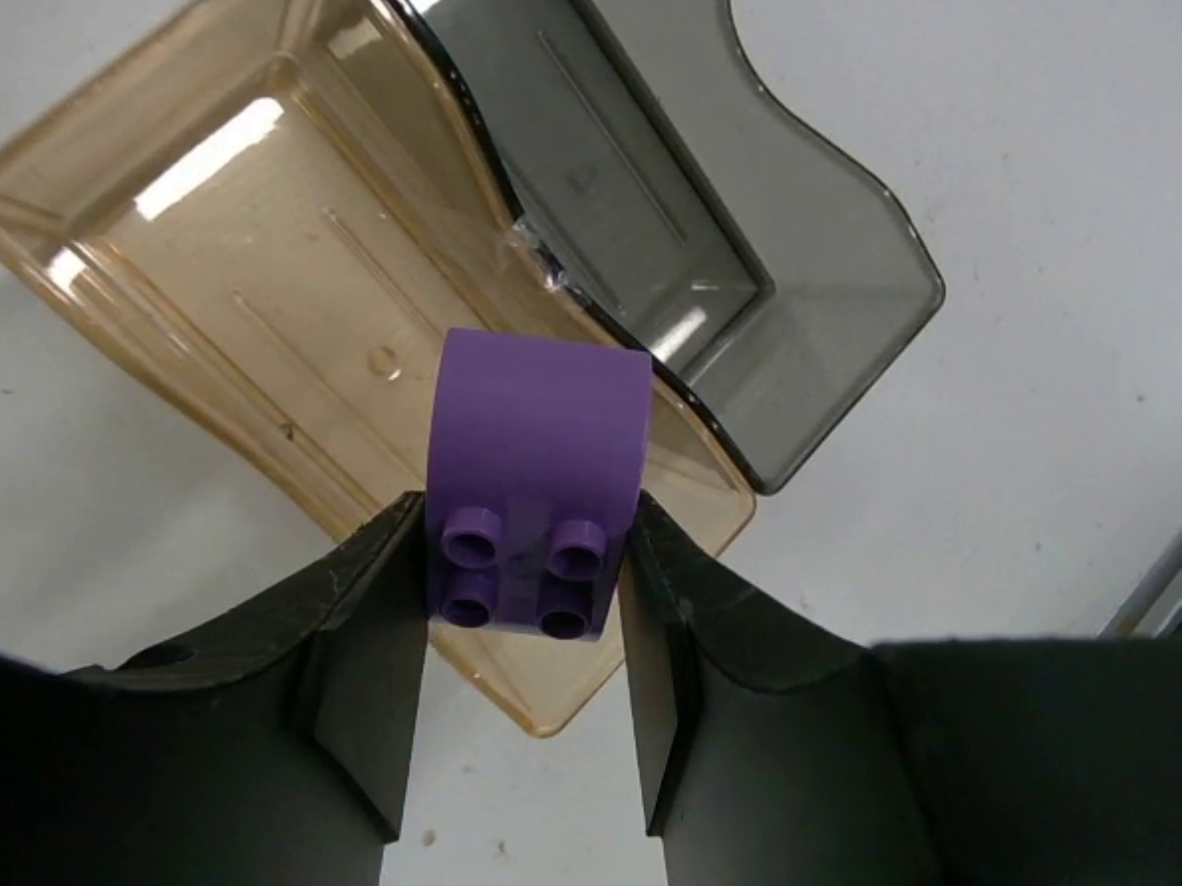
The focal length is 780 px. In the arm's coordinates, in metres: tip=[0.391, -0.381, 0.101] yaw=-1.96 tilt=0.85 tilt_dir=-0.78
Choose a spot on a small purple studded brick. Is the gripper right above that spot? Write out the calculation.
Small purple studded brick: pixel (531, 469)
Where the gripper would land: (521, 504)
Error right in the image ≈ -0.011 m
Error up in the image ≈ 0.014 m
Image right, in the arm's axes = (cos(yaw), sin(yaw)) = (cos(-1.96), sin(-1.96)) = (-0.379, -0.925)
Image up, in the arm's axes = (-sin(yaw), cos(yaw)) = (0.925, -0.379)
Move = error right × image right + error up × image up = -0.011 × (-0.379, -0.925) + 0.014 × (0.925, -0.379) = (0.017, 0.005) m
Goal = tip + move = (0.391, -0.381) + (0.017, 0.005) = (0.408, -0.376) m
Distance to move = √(0.017² + 0.005²) = 0.018 m
Lined up (within 0.02 m)? 0.018 < 0.02, so yes
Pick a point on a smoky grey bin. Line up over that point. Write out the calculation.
Smoky grey bin: pixel (706, 231)
Where the gripper would land: (521, 504)
Error right in the image ≈ 0.095 m
Error up in the image ≈ 0.065 m
Image right, in the arm's axes = (cos(yaw), sin(yaw)) = (cos(-1.96), sin(-1.96)) = (-0.379, -0.925)
Image up, in the arm's axes = (-sin(yaw), cos(yaw)) = (0.925, -0.379)
Move = error right × image right + error up × image up = 0.095 × (-0.379, -0.925) + 0.065 × (0.925, -0.379) = (0.024, -0.113) m
Goal = tip + move = (0.391, -0.381) + (0.024, -0.113) = (0.415, -0.494) m
Distance to move = √(0.024² + (-0.113)²) = 0.116 m
Already lined up (within 0.02 m)? 0.116 ≥ 0.02, so no
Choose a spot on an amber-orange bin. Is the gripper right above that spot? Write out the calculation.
Amber-orange bin: pixel (249, 271)
Where the gripper would land: (521, 504)
Error right in the image ≈ -0.044 m
Error up in the image ≈ 0.049 m
Image right, in the arm's axes = (cos(yaw), sin(yaw)) = (cos(-1.96), sin(-1.96)) = (-0.379, -0.925)
Image up, in the arm's axes = (-sin(yaw), cos(yaw)) = (0.925, -0.379)
Move = error right × image right + error up × image up = -0.044 × (-0.379, -0.925) + 0.049 × (0.925, -0.379) = (0.062, 0.022) m
Goal = tip + move = (0.391, -0.381) + (0.062, 0.022) = (0.453, -0.359) m
Distance to move = √(0.062² + 0.022²) = 0.066 m
Lined up (within 0.02 m)? 0.066 ≥ 0.02, so no
